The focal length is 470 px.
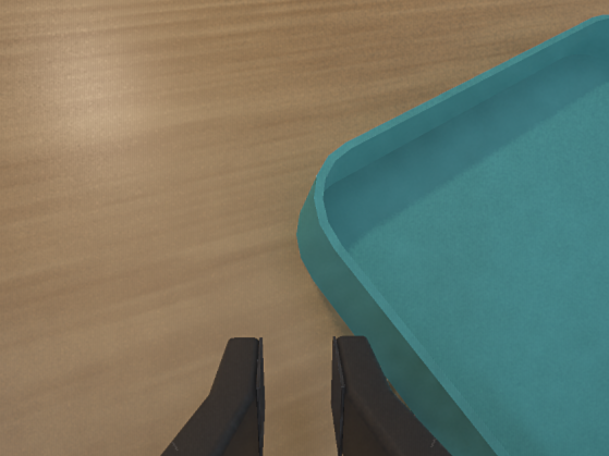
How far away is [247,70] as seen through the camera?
185 millimetres

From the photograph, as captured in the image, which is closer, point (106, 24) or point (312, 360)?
point (312, 360)

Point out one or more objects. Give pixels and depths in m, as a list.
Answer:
- tray (522,270): 0.166 m

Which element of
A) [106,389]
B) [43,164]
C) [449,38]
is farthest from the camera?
[449,38]

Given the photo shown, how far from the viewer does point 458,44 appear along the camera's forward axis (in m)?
0.224

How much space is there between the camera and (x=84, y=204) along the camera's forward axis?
0.142 metres

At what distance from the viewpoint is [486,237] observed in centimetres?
16.9

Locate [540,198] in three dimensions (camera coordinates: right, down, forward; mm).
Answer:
(91, -11, 184)

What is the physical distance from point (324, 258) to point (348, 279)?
0.010 meters

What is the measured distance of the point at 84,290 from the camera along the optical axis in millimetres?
130

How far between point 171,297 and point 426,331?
0.257ft

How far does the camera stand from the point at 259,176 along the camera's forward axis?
6.39 inches

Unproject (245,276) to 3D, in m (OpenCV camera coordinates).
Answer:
(-0.018, 0.015, 0.144)

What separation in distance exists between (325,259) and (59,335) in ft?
0.250

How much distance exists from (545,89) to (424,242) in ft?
0.363

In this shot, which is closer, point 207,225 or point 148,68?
point 207,225

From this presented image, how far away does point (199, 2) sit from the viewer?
197mm

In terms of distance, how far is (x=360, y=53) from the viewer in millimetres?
205
